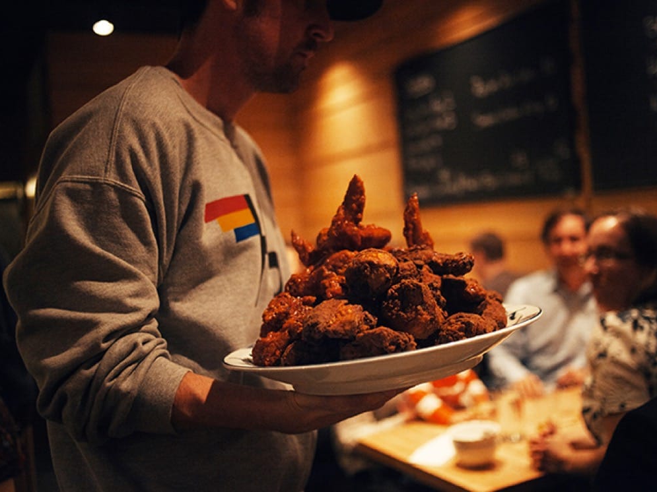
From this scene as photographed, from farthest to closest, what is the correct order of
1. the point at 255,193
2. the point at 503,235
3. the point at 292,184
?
1. the point at 292,184
2. the point at 503,235
3. the point at 255,193

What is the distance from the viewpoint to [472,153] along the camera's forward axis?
3.93m

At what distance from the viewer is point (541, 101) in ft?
11.1

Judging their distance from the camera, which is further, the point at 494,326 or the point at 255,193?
the point at 255,193

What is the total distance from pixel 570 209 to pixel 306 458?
2441 mm

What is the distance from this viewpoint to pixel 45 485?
38.4 inches

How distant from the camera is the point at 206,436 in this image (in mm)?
1014

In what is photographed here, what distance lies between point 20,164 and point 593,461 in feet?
5.33

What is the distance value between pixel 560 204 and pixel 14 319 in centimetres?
293

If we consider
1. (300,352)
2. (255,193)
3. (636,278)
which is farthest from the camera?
(636,278)

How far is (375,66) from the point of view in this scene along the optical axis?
472 centimetres

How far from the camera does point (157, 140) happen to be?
965 mm

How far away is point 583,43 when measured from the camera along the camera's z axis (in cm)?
308

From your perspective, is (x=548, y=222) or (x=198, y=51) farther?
(x=548, y=222)

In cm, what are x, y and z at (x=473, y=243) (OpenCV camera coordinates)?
(84, -1, 366)

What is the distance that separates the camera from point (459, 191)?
405cm

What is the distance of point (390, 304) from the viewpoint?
85 cm

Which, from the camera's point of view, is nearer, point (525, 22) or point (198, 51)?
point (198, 51)

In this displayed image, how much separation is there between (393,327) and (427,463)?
43.3 inches

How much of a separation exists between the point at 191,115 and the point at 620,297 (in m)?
1.53

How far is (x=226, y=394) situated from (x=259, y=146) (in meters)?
0.85

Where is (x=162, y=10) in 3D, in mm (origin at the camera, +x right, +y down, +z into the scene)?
(-262, -372, 1008)

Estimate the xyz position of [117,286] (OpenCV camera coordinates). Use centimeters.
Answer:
(-29, 6, 87)
